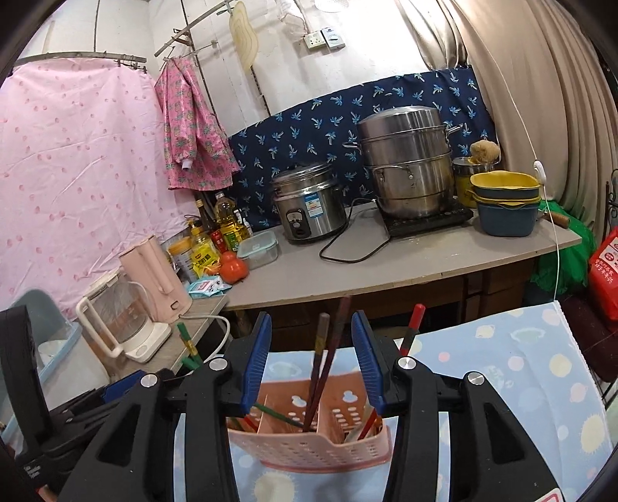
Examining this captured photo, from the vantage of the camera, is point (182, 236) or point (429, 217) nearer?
point (429, 217)

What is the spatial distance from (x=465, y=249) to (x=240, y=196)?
3.366ft

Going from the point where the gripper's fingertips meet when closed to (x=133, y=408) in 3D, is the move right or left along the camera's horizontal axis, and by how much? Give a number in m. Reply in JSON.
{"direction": "left", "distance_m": 0.057}

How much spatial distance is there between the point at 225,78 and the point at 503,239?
54.19 inches

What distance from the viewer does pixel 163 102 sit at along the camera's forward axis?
778 mm

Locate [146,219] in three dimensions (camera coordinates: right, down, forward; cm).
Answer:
(-67.3, -16.4, 80.5)

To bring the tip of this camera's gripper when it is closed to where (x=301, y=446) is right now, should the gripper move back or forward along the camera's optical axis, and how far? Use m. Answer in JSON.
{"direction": "forward", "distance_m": 0.047}

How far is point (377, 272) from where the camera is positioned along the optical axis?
1.845 ft

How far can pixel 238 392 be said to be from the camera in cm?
6.7

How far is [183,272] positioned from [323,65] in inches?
43.20

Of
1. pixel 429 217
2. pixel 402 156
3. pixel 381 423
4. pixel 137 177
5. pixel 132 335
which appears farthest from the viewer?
pixel 137 177

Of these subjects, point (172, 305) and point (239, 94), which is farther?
point (239, 94)

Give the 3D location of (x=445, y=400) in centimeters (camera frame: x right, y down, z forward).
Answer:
(4.6, 4.8, 6.2)

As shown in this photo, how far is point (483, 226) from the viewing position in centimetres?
53.3

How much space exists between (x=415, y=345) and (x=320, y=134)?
878 millimetres

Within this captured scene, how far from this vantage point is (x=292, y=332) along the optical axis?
79.2 cm

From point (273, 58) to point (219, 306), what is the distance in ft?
3.712

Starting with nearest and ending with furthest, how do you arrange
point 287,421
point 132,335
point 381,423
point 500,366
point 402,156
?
point 381,423, point 287,421, point 500,366, point 132,335, point 402,156

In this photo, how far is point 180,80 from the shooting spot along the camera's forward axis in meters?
0.747

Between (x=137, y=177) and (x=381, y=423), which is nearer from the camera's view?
(x=381, y=423)

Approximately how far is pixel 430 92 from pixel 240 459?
4.068ft

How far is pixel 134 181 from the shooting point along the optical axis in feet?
2.454

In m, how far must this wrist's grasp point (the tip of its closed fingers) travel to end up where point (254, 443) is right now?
0.177

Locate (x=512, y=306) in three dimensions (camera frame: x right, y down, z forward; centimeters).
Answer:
(70.5, 16.1, 60.3)

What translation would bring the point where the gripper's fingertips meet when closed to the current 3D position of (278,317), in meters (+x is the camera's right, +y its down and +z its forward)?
(-0.108, 0.155, 0.642)

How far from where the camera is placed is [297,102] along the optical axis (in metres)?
0.949

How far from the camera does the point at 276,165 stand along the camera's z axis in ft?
3.346
